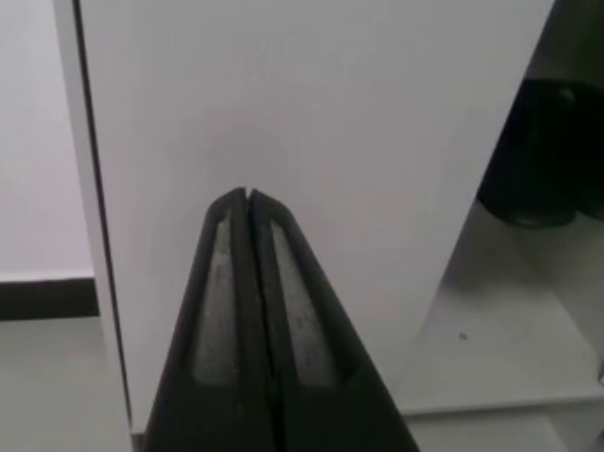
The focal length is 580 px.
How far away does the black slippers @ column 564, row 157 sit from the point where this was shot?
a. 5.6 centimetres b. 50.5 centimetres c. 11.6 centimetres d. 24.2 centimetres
b
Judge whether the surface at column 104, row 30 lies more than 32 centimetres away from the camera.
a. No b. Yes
a
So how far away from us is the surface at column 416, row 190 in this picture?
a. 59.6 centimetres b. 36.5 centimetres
b
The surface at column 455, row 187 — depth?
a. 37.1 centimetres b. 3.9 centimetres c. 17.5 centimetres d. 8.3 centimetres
a
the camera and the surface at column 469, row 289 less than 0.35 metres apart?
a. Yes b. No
b
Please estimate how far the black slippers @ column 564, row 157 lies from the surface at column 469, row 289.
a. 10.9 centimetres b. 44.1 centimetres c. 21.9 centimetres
c
